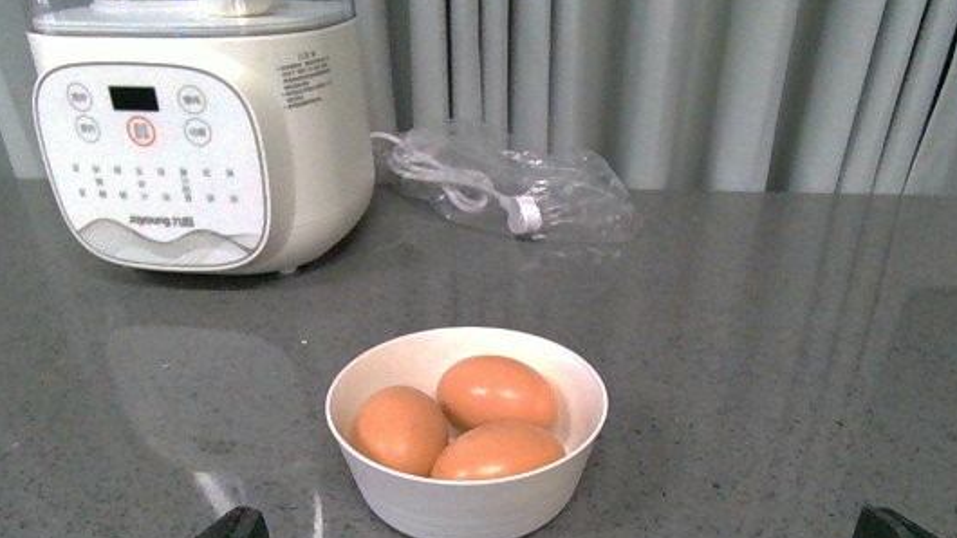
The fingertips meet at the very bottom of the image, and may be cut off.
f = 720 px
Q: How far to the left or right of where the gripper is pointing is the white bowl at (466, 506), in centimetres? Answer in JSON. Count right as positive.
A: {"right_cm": -1.6}
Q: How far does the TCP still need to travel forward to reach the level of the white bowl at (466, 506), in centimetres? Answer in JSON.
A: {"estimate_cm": 12.9}
